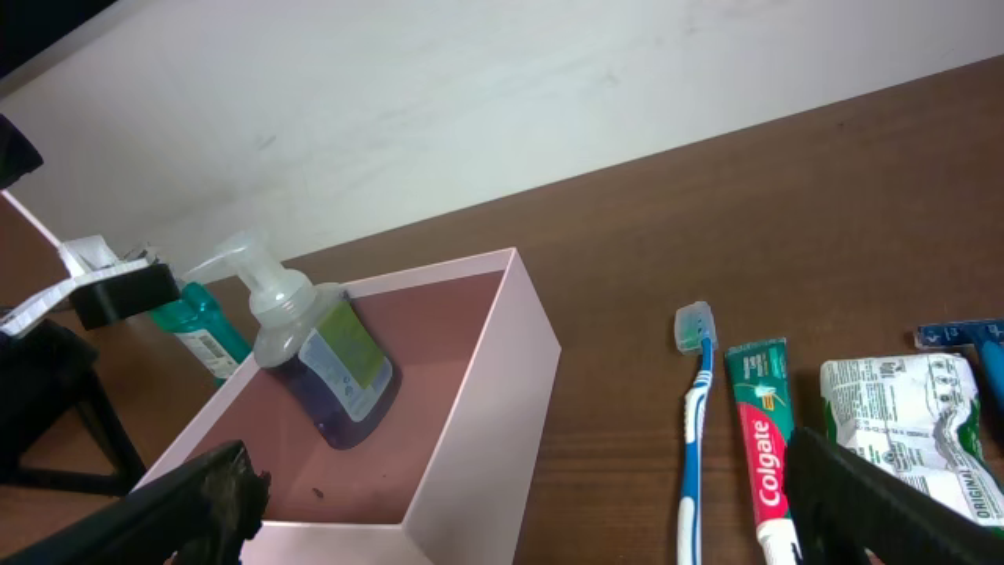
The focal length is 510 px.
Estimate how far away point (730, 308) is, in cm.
34.4
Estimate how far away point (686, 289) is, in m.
0.379
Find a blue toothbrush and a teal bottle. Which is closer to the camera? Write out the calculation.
Blue toothbrush: at (695, 322), depth ≈ 32.7 cm
Teal bottle: at (190, 316), depth ≈ 42.4 cm
Compare the depths: 32.7 < 42.4
Closer to the camera: blue toothbrush
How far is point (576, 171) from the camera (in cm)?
62.4
